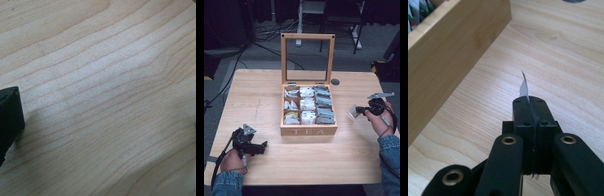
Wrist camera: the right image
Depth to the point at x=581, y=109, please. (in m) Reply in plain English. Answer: 0.172m.
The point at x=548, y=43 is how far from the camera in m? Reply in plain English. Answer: That's 0.216m.
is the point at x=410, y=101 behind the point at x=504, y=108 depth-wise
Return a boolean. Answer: False
